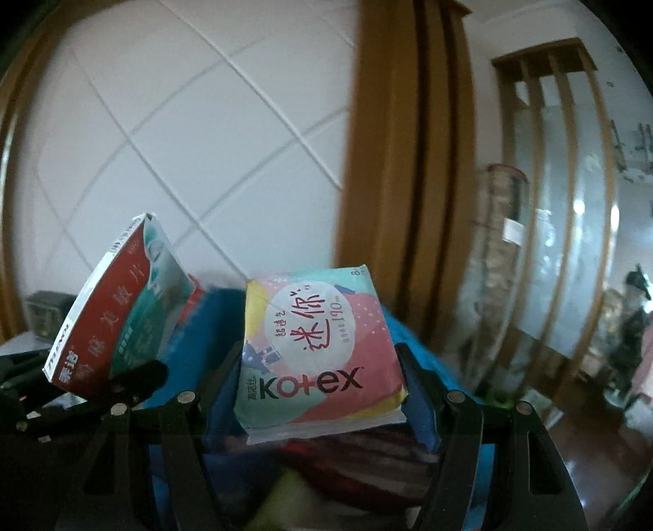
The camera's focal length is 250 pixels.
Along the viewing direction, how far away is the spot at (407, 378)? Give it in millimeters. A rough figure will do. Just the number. 89
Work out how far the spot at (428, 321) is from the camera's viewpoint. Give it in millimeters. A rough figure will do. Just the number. 868
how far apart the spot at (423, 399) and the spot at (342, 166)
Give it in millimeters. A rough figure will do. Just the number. 783
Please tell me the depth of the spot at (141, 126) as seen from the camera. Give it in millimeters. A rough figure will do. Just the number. 538
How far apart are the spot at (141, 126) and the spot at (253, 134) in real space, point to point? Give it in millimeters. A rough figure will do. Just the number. 387
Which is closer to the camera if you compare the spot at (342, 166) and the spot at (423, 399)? spot at (423, 399)
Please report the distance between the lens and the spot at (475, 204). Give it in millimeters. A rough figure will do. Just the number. 763
